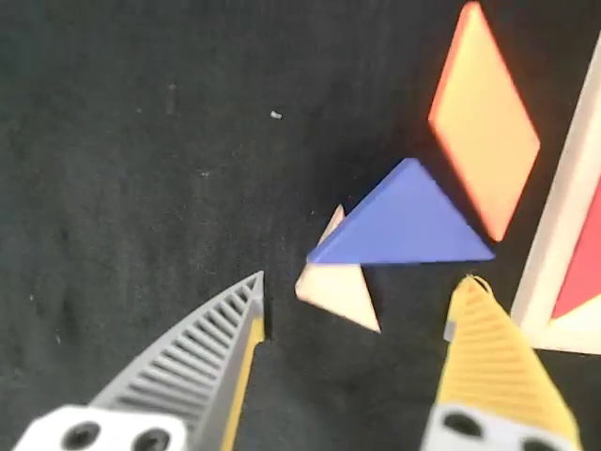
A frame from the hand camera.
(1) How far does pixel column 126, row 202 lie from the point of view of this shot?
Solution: about 6.0 inches
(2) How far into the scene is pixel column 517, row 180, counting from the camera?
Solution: about 5.8 inches
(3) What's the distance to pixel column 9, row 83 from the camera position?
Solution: about 5.5 inches
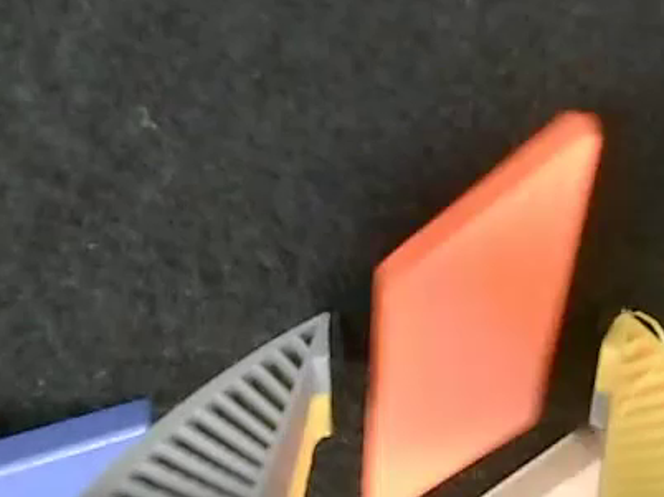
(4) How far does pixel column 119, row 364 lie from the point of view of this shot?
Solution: about 5.0 inches
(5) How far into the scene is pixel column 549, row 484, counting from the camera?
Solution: about 5.1 inches
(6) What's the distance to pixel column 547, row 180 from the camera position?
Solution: about 3.9 inches
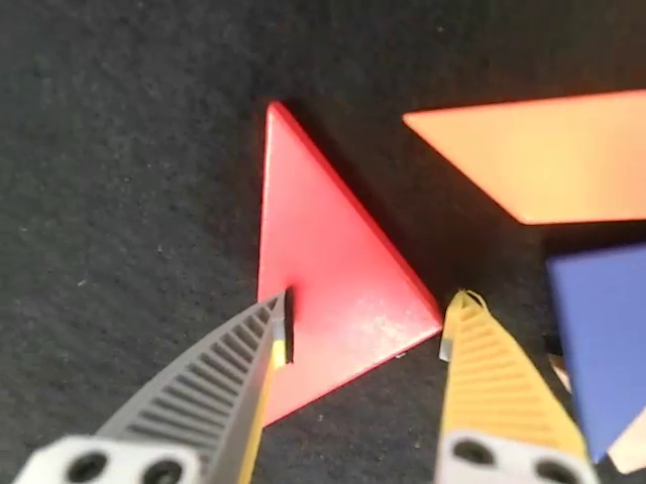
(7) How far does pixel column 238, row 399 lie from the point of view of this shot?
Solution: about 3.5 inches
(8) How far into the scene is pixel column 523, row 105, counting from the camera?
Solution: about 3.6 inches
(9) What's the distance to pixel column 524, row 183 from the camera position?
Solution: about 3.8 inches
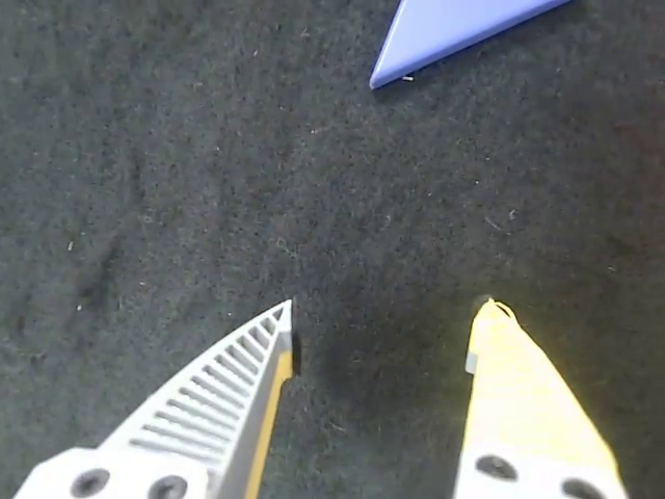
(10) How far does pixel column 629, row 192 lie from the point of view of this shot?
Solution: about 5.4 inches
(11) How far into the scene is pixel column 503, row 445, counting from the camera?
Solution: about 3.0 inches
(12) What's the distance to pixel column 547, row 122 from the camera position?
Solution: about 5.5 inches
